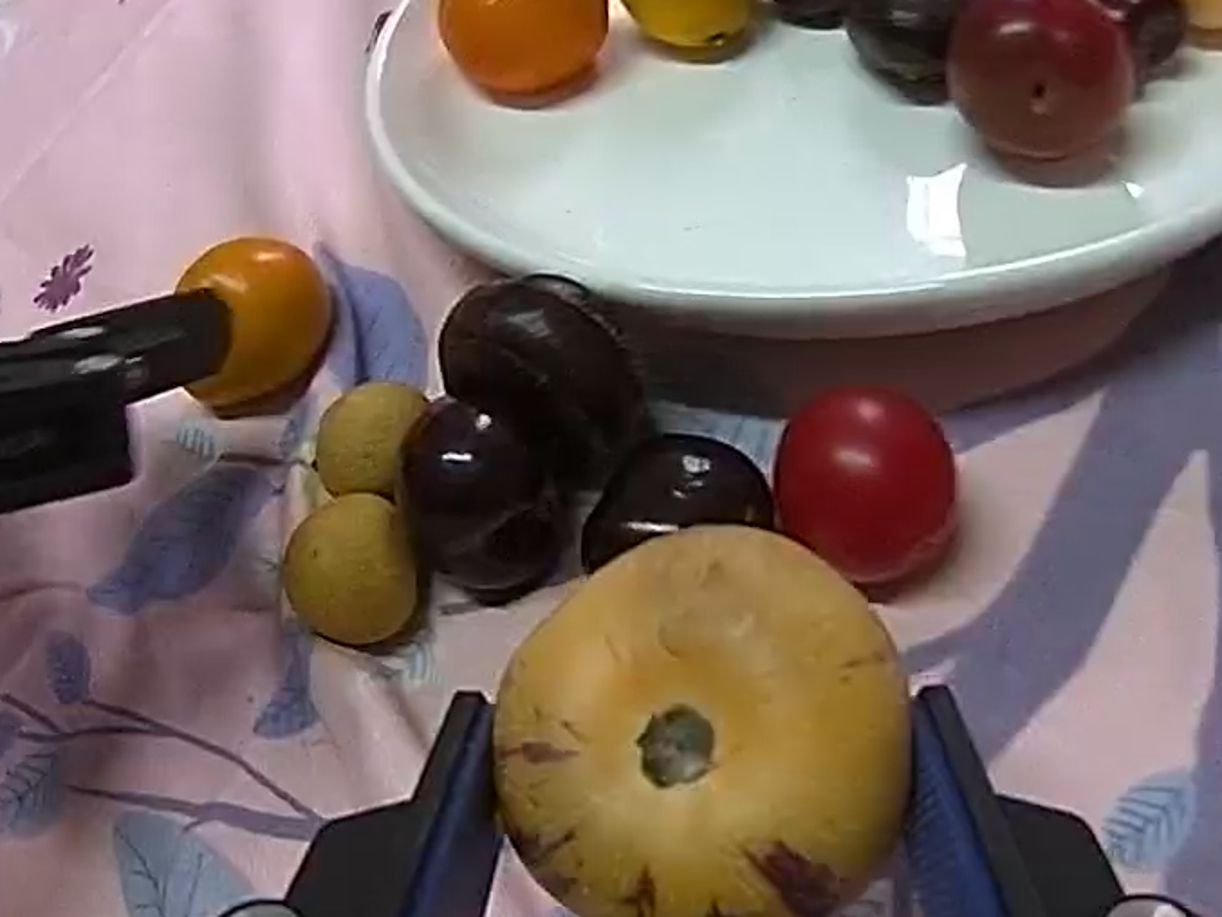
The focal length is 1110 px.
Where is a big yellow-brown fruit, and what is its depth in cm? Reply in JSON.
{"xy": [699, 730], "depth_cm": 10.8}
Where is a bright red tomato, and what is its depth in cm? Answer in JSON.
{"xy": [860, 461], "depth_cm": 17.4}
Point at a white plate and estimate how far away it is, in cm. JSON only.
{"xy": [769, 192], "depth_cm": 24.9}
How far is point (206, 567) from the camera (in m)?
0.221
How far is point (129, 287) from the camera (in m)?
0.297
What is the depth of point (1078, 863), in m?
0.084
